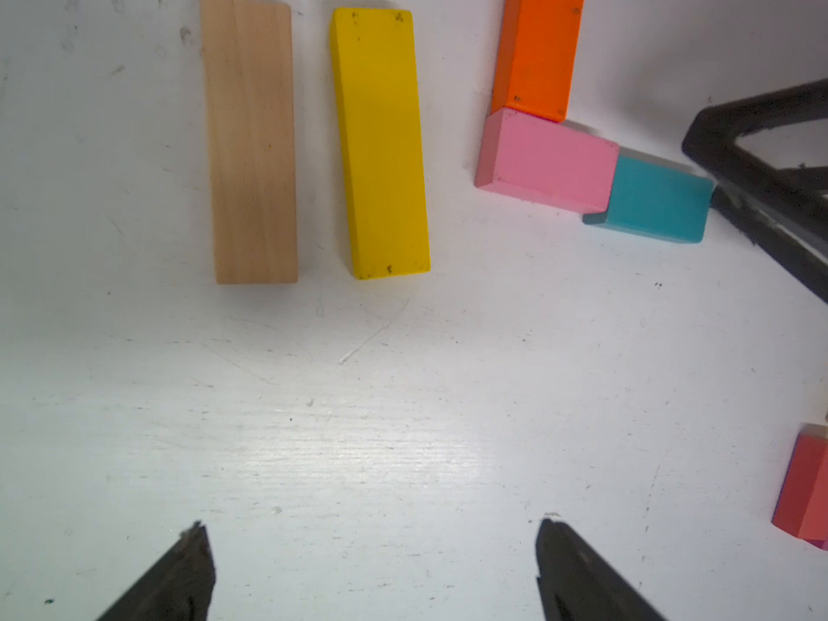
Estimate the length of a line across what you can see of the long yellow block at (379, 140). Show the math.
Real size ≈ 3.0 cm
Edges: (341, 144), (420, 137)
Size in pixels = √((420 - 341)² + (144 - 137)²) = 79 px
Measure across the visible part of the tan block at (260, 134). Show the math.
Real size ≈ 2.9 cm
Edges: (207, 138), (294, 133)
Size in pixels = √((294 - 207)² + (138 - 133)²) = 87 px
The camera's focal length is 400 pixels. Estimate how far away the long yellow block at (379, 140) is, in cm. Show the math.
Depth = focal length · real size / size in pixels = 400 · 3.0 / 79 = 15.2 cm
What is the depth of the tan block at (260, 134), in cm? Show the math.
Depth = focal length · real size / size in pixels = 400 · 2.9 / 87 = 13.3 cm
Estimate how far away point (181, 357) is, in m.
0.151
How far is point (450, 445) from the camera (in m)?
0.186
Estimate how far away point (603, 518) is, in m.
0.219
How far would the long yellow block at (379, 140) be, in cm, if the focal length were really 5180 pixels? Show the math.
Depth = focal length · real size / size in pixels = 5180 · 3.0 / 79 = 196.7 cm
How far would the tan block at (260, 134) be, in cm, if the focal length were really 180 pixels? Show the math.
Depth = focal length · real size / size in pixels = 180 · 2.9 / 87 = 6.0 cm
